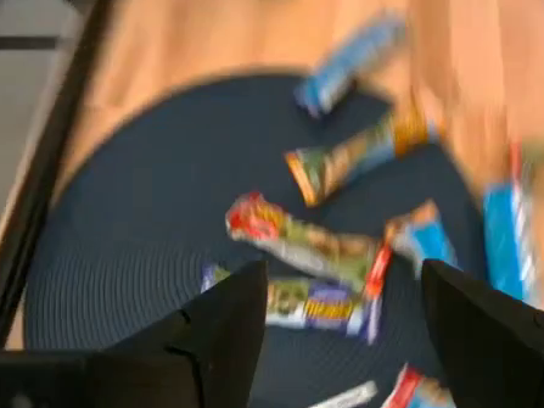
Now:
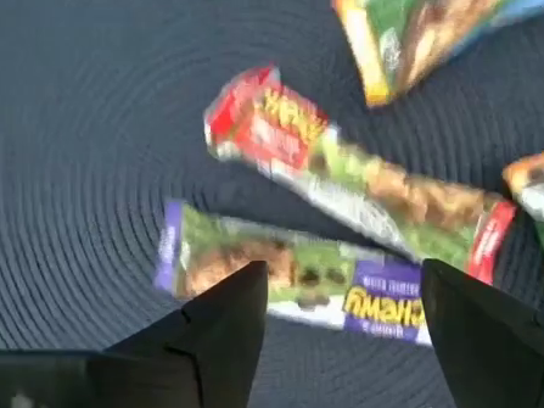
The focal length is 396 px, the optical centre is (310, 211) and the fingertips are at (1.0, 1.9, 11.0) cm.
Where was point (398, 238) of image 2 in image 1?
[328, 269]
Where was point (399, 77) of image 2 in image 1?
[320, 192]
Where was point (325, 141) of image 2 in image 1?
[286, 223]
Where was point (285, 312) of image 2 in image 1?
[270, 318]
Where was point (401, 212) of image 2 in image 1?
[327, 254]
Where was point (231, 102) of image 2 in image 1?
[239, 209]
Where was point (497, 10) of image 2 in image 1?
[361, 160]
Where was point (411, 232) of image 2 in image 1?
[334, 265]
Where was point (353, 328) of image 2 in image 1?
[310, 323]
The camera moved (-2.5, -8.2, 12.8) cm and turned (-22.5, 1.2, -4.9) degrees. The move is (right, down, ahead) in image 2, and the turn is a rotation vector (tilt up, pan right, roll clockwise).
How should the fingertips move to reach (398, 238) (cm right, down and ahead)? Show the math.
In image 1: (328, 269)
Lens distortion: small
Without the rotation = (328, 269) rotated by (22.5, -1.2, 4.9) degrees = (322, 112)
Parallax in y = 112 - 238 = -126 px
Pixels from centre = 112 - 211 = -99 px
Depth = (focal length · move down - pixels from centre · move ahead) / parallax = (396 · (-8.2) - (-99) · 12.8) / (-126) = (-3247.2 - (-1267.2)) / (-126) = -1980 / (-126) = 15.7 cm
Right of the camera = (x - centre x) · depth / focal length = (398 - 310) · 15.7 / 396 = 3.5 cm
Down from the camera = (y - centre y) · depth / focal length = (238 - 211) · 15.7 / 396 = 1.1 cm
From the fingertips = (right, down, depth) - fingertips = (3.5, 1.1, 15.7) - (1.0, 1.9, 11.0) = (2.5, -0.8, 4.7) cm
Between the fingers? no
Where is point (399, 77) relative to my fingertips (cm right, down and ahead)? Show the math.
In image 1: (320, 192)
Lens distortion: small
Without the rotation = (320, 192) rotated by (22.5, -1.2, 4.9) degrees = (321, 25)
Parallax in x = 321 - 399 = -78 px
Pixels from centre = 321 - 310 = 11 px
Depth = (focal length · move right - pixels from centre · move ahead) / parallax = (396 · (-2.5) - 11 · 12.8) / (-78) = (-990 - 140.8) / (-78) = -1130.8 / (-78) = 14.5 cm
Right of the camera = (x - centre x) · depth / focal length = (399 - 310) · 14.5 / 396 = 3.3 cm
Down from the camera = (y - centre y) · depth / focal length = (77 - 211) · 14.5 / 396 = -4.9 cm
From the fingertips = (right, down, depth) - fingertips = (3.3, -4.9, 14.5) - (1.0, 1.9, 11.0) = (2.3, -6.8, 3.5) cm
Between the fingers? no
